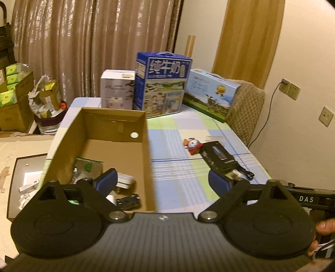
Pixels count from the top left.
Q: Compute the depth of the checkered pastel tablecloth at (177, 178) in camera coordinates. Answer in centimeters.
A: ~45.9 cm
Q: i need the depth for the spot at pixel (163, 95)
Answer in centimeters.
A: ~66.4 cm
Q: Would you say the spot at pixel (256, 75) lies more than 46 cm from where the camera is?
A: Yes
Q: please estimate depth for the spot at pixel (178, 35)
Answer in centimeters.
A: ~132.0 cm
